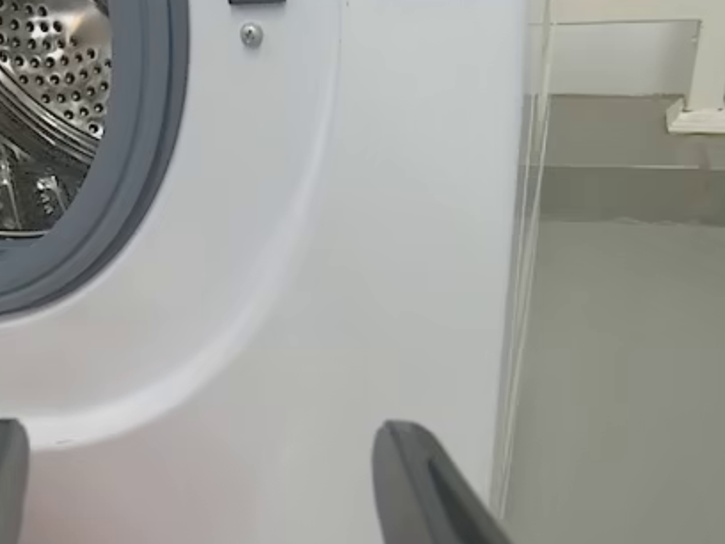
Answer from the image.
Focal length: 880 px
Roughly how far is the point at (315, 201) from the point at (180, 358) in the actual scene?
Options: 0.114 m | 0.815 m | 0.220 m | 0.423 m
0.114 m

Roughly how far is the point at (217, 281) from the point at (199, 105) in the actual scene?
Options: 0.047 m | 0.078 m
0.078 m

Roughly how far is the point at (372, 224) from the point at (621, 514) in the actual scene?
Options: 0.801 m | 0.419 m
0.419 m

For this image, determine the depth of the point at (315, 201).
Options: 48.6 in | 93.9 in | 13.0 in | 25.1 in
13.0 in

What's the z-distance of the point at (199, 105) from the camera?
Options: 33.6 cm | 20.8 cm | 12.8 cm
33.6 cm

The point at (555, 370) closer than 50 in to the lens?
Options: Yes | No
Yes

